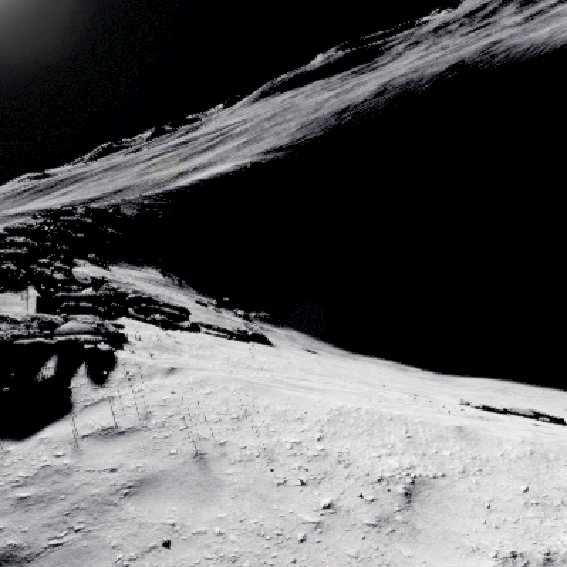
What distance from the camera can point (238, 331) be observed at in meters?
18.2

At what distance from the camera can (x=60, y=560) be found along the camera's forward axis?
3.59 m

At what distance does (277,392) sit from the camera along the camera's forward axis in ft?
21.9

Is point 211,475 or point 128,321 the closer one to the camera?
point 211,475

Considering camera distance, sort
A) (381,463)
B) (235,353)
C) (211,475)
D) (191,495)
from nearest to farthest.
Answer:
(191,495)
(211,475)
(381,463)
(235,353)

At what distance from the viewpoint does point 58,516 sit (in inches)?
159

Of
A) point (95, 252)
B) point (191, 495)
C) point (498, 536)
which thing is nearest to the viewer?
point (498, 536)

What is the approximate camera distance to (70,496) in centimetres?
431

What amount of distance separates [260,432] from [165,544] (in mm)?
2842

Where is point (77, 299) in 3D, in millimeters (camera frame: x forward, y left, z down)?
(13473, 6415, 503)

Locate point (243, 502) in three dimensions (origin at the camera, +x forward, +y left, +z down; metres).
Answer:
(4.37, 0.40, 1.97)

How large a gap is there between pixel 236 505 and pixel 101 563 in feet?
4.00

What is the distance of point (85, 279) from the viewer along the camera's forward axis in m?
17.1

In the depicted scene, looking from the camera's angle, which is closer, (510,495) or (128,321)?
(510,495)

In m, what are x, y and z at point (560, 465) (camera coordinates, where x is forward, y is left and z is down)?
(5.19, -2.71, 1.79)

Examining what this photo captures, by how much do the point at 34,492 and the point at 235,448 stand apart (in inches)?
80.7

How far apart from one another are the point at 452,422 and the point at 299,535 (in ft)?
10.2

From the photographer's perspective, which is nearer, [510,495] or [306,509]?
[306,509]

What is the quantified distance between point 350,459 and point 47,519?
2.97 m

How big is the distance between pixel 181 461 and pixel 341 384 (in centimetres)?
596

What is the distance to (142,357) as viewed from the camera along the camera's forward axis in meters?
8.31

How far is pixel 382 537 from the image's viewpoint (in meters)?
4.05

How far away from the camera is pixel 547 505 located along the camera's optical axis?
4.56 m
